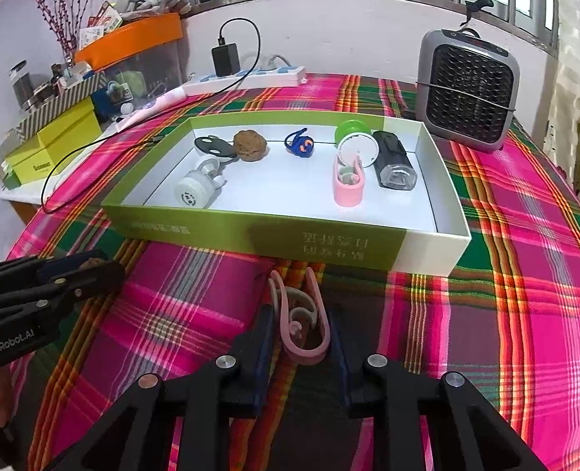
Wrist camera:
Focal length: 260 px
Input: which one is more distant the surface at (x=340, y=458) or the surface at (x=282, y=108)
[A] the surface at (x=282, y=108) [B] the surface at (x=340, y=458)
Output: A
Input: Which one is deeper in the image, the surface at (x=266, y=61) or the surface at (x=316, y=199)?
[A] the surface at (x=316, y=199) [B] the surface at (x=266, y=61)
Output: B
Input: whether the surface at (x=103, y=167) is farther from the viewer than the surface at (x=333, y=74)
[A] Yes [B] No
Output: B
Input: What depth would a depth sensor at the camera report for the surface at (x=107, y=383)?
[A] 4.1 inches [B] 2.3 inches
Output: A
